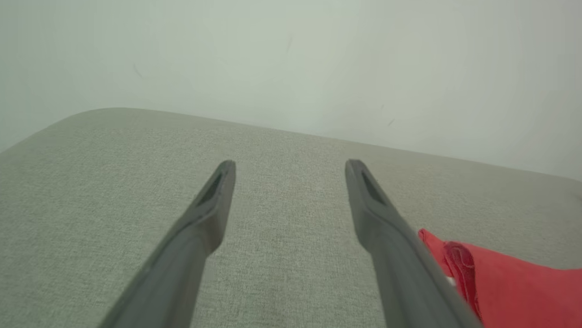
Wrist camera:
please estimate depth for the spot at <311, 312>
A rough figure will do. 19 centimetres.
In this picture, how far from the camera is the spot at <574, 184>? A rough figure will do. 51 centimetres.
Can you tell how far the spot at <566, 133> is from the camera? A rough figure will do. 66 centimetres.
